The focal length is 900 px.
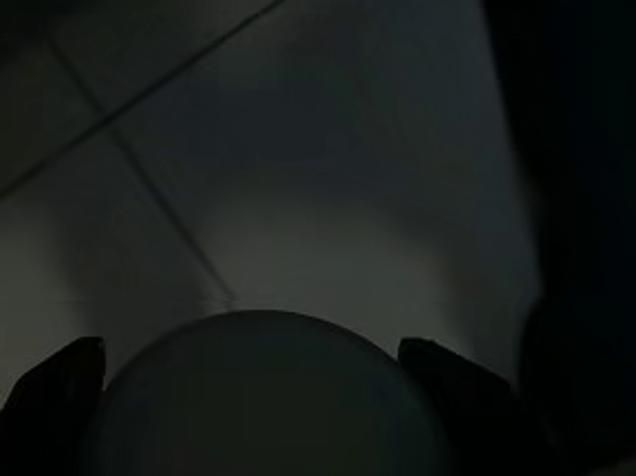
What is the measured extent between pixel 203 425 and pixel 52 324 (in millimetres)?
654

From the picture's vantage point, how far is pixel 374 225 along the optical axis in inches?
28.10

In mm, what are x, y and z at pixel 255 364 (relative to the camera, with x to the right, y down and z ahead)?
(-6, 12, 88)

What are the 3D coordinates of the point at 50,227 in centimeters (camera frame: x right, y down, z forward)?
(-20.6, -0.8, 67.7)

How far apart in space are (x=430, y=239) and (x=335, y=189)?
0.284 ft

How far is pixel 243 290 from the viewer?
705mm

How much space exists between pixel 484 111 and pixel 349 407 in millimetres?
673

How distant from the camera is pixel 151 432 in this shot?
0.271 ft

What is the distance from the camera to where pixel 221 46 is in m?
0.673

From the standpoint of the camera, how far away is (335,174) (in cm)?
70.1

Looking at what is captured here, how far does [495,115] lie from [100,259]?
13.03 inches

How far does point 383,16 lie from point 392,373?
0.630 meters

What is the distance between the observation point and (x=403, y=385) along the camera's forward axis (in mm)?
91

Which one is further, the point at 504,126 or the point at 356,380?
the point at 504,126

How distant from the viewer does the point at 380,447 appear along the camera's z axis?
0.083 meters

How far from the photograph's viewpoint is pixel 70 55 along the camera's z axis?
65.5cm

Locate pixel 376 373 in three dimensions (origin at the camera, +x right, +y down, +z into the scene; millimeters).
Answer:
(6, 13, 90)

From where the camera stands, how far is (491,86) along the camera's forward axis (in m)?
0.736

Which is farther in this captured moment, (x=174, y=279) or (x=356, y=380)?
(x=174, y=279)
